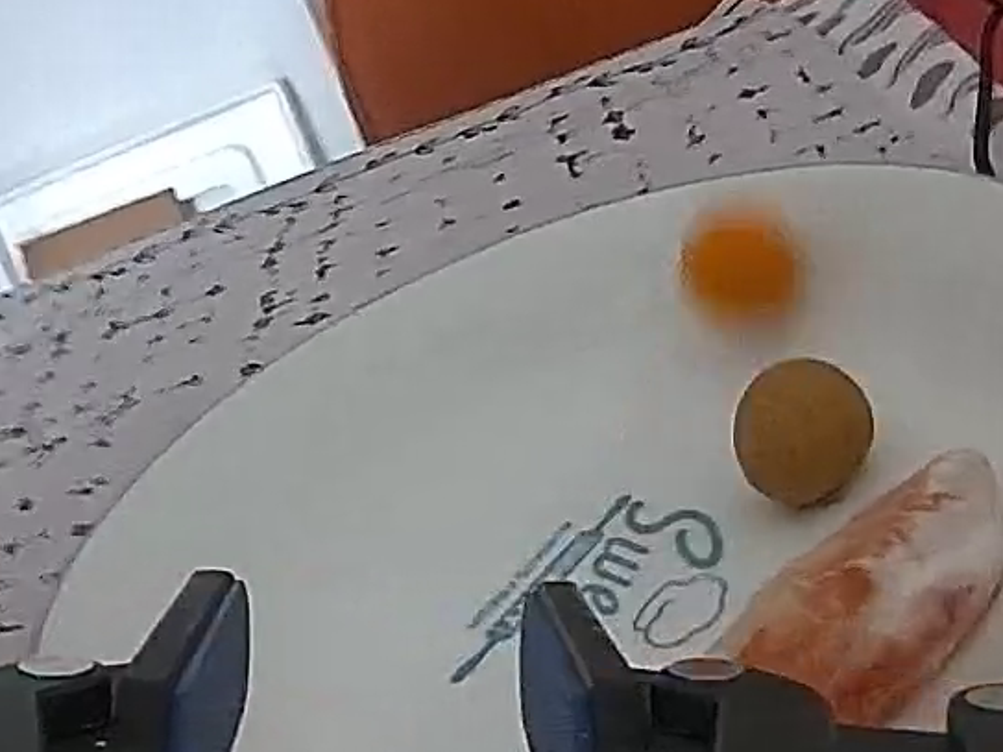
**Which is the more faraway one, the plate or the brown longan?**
The plate.

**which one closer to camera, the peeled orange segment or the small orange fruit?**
The peeled orange segment.

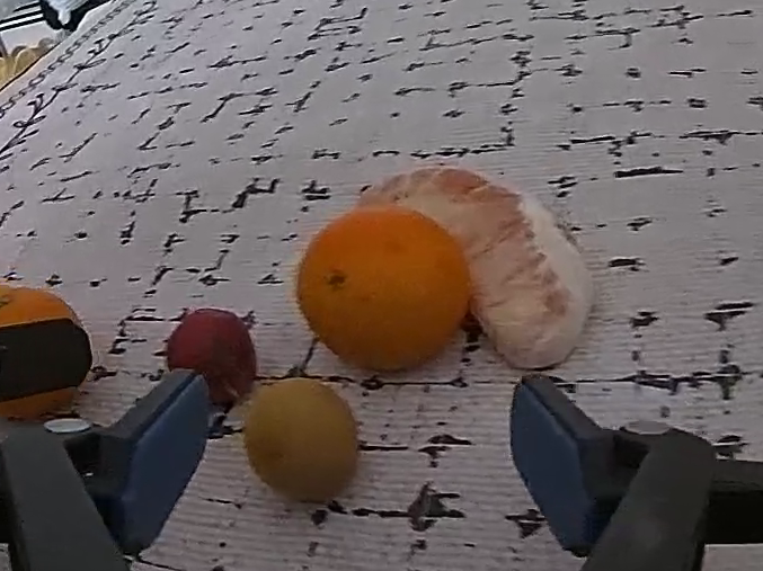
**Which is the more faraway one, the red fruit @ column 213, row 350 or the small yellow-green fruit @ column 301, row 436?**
The red fruit.

